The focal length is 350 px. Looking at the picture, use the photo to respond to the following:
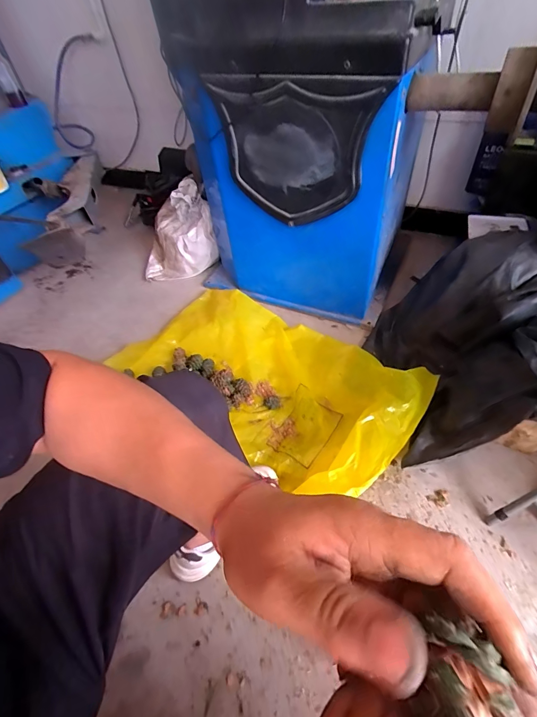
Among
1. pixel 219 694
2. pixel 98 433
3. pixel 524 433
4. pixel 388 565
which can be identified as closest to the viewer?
pixel 388 565

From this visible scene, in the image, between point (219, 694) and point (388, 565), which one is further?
point (219, 694)

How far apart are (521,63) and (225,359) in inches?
36.72

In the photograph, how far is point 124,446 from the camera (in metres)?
0.258

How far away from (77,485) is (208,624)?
0.493 metres

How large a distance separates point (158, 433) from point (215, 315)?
0.947 m

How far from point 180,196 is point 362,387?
34.67 inches

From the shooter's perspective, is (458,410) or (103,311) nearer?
(458,410)

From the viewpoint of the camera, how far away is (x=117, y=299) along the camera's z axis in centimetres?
141.8

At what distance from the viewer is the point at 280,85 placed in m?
0.744

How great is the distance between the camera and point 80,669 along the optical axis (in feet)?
1.151

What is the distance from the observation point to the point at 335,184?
2.793 feet

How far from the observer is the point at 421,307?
3.416ft

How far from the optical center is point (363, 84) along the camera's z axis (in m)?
0.693

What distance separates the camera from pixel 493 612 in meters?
0.130

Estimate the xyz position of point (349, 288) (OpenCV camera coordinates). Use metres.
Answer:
(0.259, -0.224, 1.111)

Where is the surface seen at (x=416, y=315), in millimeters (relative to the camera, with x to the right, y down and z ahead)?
(449, -129, 1050)

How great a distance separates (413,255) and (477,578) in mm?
1483

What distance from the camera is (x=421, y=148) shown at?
119.3 cm

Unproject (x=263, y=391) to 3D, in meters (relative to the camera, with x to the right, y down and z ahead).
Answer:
(-0.013, 0.095, 0.992)

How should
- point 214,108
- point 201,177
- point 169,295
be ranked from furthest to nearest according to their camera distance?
point 169,295
point 201,177
point 214,108

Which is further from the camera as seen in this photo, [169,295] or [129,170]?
[129,170]

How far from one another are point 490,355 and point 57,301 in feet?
5.072
